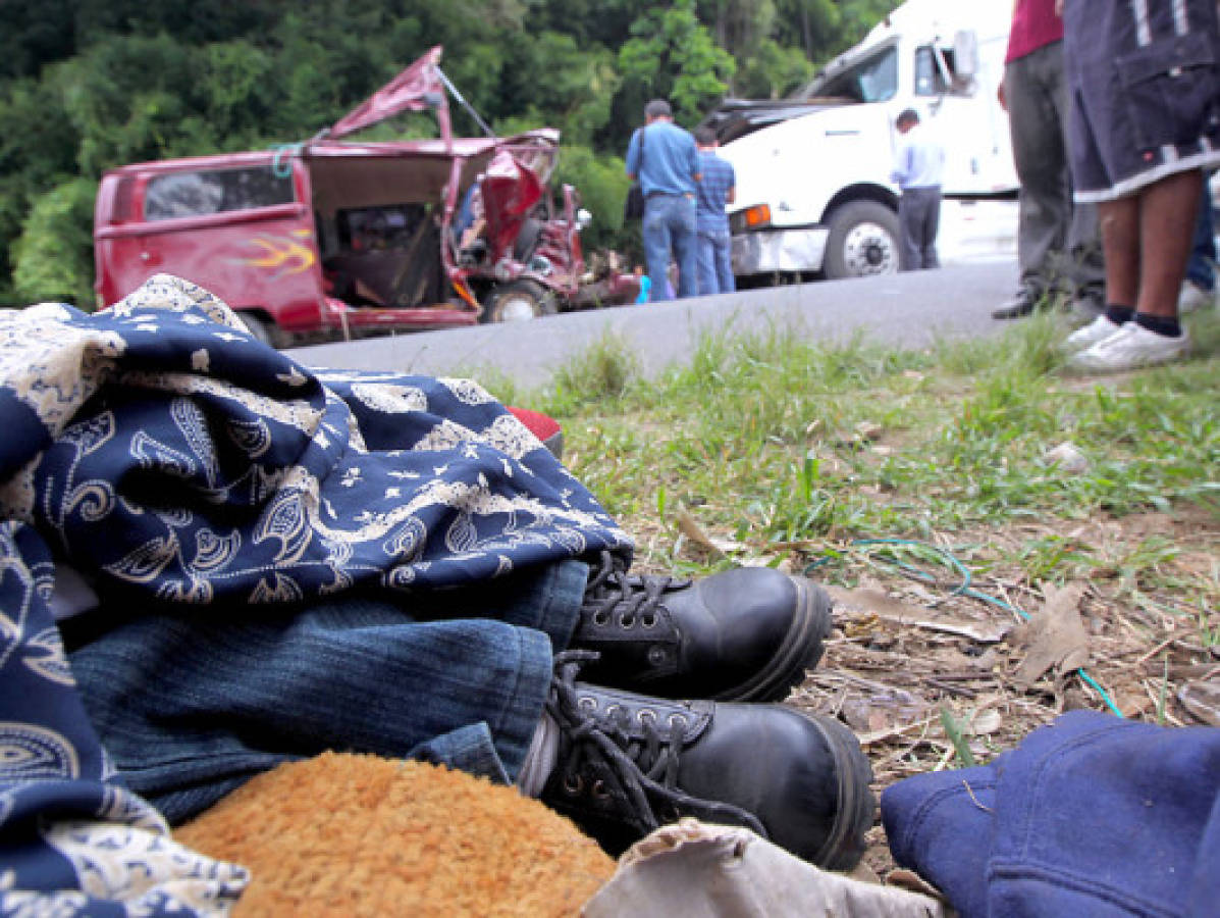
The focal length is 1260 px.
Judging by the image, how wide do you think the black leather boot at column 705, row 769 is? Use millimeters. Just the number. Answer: 88
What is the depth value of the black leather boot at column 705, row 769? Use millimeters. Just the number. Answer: 982
